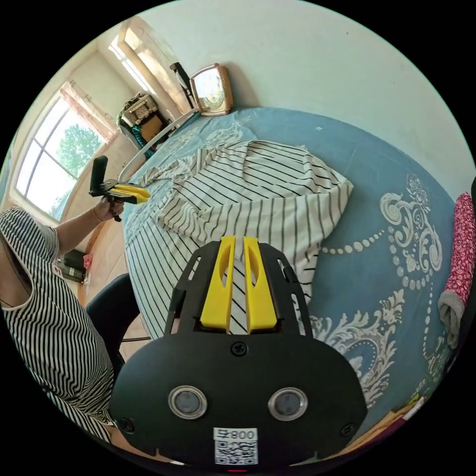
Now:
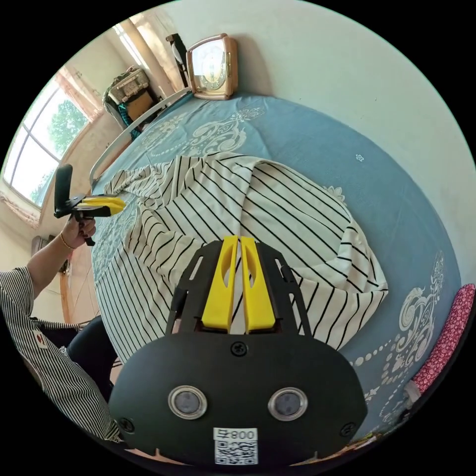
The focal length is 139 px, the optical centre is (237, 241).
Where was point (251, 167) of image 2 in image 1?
[246, 145]
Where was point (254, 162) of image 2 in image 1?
[247, 142]
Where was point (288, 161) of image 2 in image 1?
[269, 139]
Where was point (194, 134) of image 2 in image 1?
[207, 138]
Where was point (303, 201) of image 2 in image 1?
[279, 154]
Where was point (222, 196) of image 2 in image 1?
[231, 162]
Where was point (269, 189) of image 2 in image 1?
[258, 153]
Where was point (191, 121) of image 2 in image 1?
[203, 131]
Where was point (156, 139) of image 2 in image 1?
[177, 147]
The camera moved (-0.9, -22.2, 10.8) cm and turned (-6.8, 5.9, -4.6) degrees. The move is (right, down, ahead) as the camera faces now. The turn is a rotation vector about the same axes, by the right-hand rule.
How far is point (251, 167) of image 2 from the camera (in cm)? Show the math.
In image 1: (246, 145)
Lens distortion: too large to triangulate
Depth ≈ 26.4 cm
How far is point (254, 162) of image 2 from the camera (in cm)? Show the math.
In image 1: (247, 142)
Lens distortion: too large to triangulate
Depth ≈ 26.5 cm
